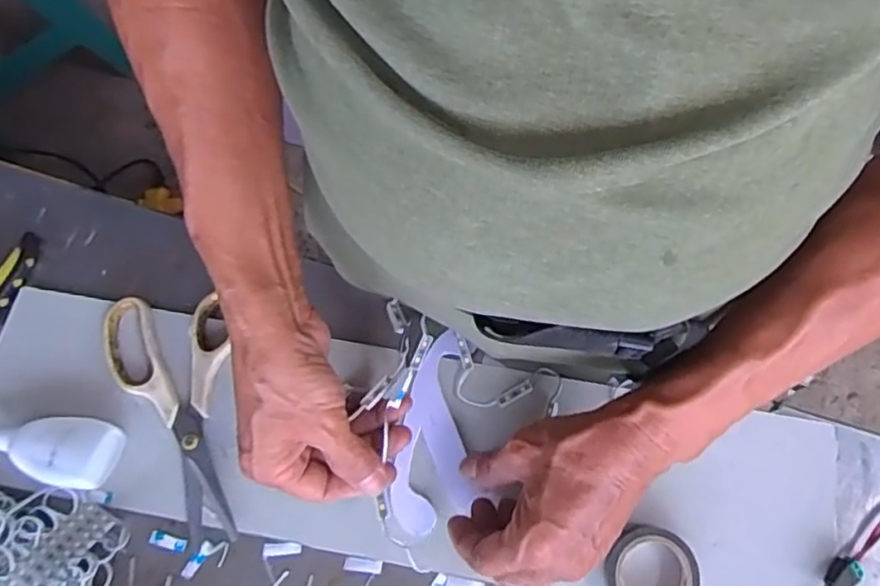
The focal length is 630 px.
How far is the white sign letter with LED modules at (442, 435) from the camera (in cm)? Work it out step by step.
Edges: (475, 349), (388, 541)
Physical size across the view ≈ 14.0 cm
Apparent size = √((475 - 388)² + (541 - 349)²) = 211 px
Distance = focal length · physical size / apparent size = 630 · 14.0 / 211 = 41.8 cm
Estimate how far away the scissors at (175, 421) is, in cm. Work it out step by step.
Edges: (121, 299), (230, 541)
Physical size across the view ≈ 18.8 cm
Apparent size = √((230 - 121)² + (541 - 299)²) = 265 px
Distance = focal length · physical size / apparent size = 630 · 18.8 / 265 = 44.7 cm
